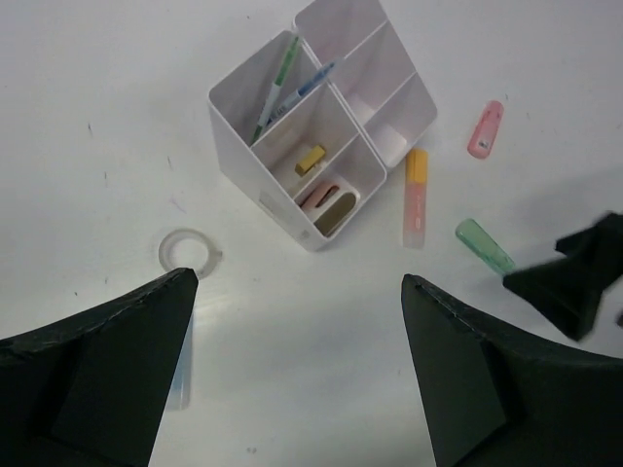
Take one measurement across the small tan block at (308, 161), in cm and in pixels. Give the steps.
Actual size ≈ 3.8 cm
Opposite edges: (297, 173), (322, 148)
Size in pixels = sqrt((322 - 297)^2 + (173 - 148)^2) = 35 px
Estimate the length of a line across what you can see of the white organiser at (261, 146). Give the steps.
Actual size ≈ 21.2 cm
Opposite edges: (244, 192), (398, 38)
Size in pixels = sqrt((398 - 244)^2 + (192 - 38)^2) = 218 px
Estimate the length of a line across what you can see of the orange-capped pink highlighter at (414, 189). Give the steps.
Actual size ≈ 11.4 cm
Opposite edges: (413, 247), (416, 149)
Size in pixels = sqrt((416 - 413)^2 + (247 - 149)^2) = 98 px
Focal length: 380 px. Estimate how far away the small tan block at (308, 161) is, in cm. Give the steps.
Depth = focal length * actual size / size in pixels = 380 * 3.8 / 35 = 41.3 cm
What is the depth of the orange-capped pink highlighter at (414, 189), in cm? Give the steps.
Depth = focal length * actual size / size in pixels = 380 * 11.4 / 98 = 44.2 cm
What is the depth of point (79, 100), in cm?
39.5
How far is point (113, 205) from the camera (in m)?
0.380
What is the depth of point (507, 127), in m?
0.494
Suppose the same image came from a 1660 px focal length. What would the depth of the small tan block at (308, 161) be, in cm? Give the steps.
Depth = focal length * actual size / size in pixels = 1660 * 3.8 / 35 = 180.2 cm
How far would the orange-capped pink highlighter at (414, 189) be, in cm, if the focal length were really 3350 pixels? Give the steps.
Depth = focal length * actual size / size in pixels = 3350 * 11.4 / 98 = 389.7 cm
